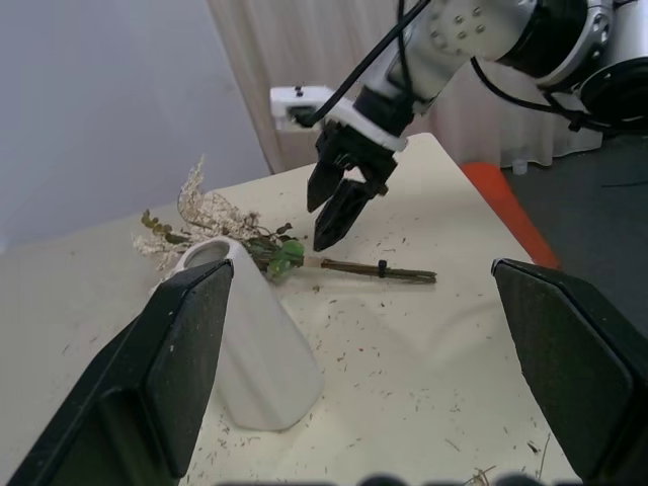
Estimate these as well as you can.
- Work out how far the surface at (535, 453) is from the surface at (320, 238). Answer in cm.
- 23.2 centimeters
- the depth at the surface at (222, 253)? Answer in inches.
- 11.3 inches
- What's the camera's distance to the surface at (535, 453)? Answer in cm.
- 24.7 centimeters
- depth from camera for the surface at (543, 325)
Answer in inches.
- 3.2 inches
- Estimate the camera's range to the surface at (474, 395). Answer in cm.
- 29.0 centimeters
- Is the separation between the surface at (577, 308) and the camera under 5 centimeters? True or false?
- False
